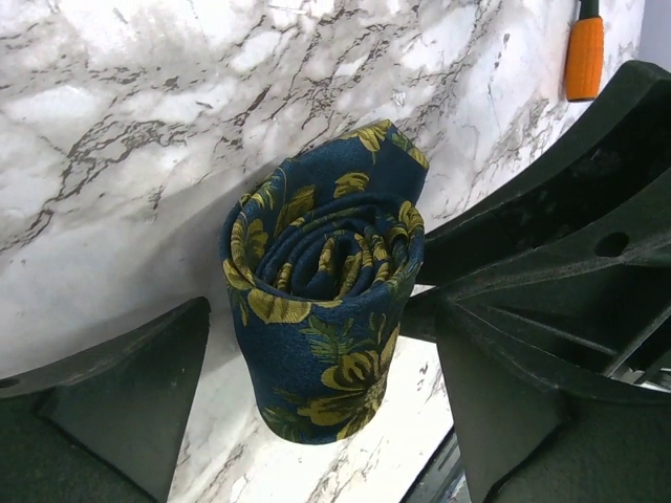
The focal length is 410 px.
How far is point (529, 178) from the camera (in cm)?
16.2
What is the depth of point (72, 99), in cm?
11.0
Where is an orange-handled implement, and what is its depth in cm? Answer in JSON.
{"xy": [585, 46], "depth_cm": 33.8}
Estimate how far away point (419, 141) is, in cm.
22.8
